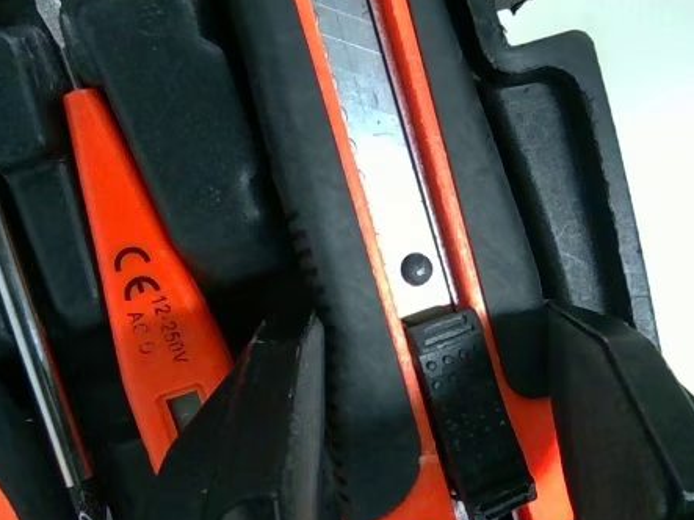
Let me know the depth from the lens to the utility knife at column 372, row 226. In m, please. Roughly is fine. Around 0.10 meters
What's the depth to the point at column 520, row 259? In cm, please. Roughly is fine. Around 10 centimeters
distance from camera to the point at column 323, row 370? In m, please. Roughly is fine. Around 0.10 meters
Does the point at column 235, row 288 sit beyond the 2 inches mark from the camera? Yes
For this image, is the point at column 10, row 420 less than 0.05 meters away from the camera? No
